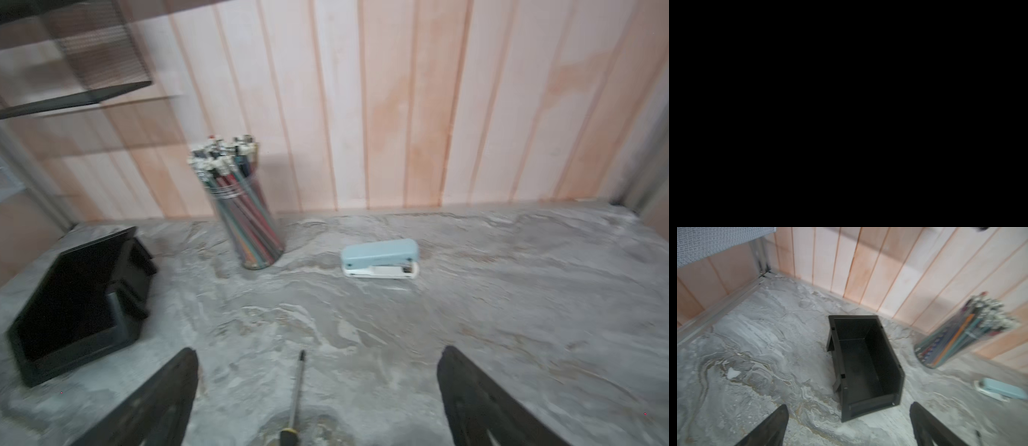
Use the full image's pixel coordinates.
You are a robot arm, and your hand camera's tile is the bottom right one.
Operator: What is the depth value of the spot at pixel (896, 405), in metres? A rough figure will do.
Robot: I'd say 0.24 metres.
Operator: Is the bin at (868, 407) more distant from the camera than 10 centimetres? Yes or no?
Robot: Yes
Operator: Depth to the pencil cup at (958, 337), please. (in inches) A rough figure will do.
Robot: Roughly 11 inches.
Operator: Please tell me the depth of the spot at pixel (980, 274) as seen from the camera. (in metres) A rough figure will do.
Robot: Estimated at 0.32 metres.
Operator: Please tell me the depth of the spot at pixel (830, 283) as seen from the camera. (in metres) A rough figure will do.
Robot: 0.43 metres or so.
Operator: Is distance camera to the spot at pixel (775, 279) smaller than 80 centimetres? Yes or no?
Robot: Yes
